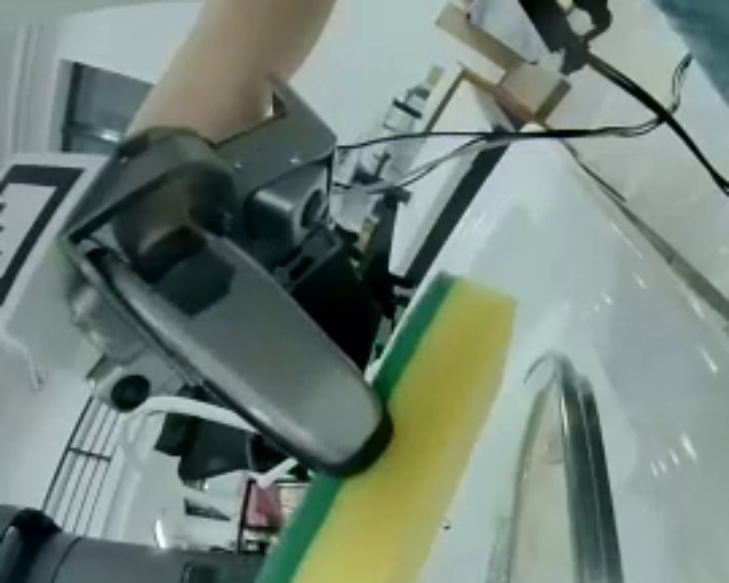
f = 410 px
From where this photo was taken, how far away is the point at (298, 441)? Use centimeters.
10.3cm
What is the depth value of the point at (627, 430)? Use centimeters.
18.5cm
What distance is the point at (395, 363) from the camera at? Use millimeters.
125mm
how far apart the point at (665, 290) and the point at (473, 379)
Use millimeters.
164mm
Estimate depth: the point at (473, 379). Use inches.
4.6in
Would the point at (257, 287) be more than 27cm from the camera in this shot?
no
